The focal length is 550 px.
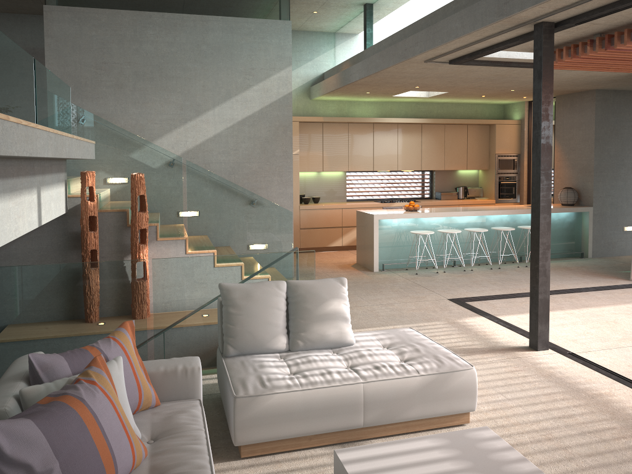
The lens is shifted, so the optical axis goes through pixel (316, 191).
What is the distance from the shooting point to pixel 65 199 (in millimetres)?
5819

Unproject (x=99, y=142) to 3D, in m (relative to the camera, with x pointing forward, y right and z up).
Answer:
(6.12, -2.43, 0.54)

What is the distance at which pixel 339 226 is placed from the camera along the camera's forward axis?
1051 cm

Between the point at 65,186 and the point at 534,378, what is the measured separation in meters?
4.94

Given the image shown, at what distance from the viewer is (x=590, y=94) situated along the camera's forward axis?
957 cm

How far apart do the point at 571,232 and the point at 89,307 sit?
27.4 ft

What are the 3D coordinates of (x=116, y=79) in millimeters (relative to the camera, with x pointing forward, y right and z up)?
(7367, -2697, 1503)

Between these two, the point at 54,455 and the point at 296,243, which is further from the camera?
the point at 296,243

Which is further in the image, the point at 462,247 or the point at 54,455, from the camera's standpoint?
the point at 462,247

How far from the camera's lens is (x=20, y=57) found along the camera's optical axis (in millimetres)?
3764

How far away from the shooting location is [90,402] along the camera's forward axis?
85.3 inches

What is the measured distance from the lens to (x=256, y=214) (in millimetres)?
6635

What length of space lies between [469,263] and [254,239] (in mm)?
4215

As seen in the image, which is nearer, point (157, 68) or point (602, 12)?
point (602, 12)

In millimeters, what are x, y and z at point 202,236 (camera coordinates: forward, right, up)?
(6477, -1345, -533)

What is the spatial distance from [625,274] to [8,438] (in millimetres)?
8575

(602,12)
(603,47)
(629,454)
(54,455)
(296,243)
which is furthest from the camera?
(296,243)

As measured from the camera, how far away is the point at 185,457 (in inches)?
96.8

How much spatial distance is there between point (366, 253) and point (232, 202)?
3.04 m

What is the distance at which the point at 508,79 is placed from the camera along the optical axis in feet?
27.0

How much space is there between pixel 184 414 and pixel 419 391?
1448mm

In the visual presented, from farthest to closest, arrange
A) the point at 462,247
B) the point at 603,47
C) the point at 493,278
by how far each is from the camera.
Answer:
the point at 462,247 > the point at 493,278 > the point at 603,47

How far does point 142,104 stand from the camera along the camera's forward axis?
24.5 feet
